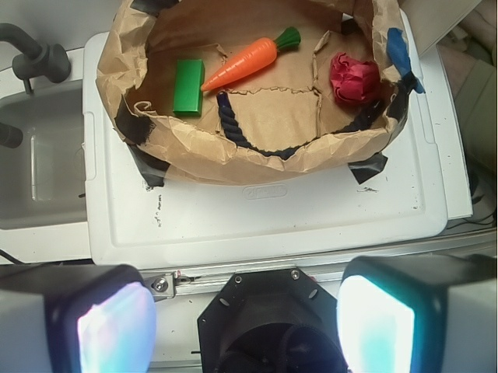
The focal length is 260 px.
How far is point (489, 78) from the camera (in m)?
0.332
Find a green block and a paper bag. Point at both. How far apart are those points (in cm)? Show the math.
Green block: at (187, 101), depth ≈ 28.1 cm
Paper bag: at (285, 109), depth ≈ 28.8 cm
Offset across the image ≈ 11.0 cm
Depth offset = 28.8 - 28.1 = 0.7 cm
Total distance = sqrt(offset across the image^2 + depth offset^2) = sqrt(11.0^2 + 0.7^2) = 11.0 cm
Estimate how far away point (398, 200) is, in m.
0.278
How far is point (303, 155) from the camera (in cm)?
15.7
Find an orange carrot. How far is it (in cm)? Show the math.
Pixel: (257, 56)
Edges: (201, 89), (297, 31)
Apparent size = sqrt((297 - 201)^2 + (89 - 31)^2) = 112 px
True size ≈ 12.7 cm
Depth = focal length * true size / apparent size = 260 * 12.7 / 112 = 29.5 cm
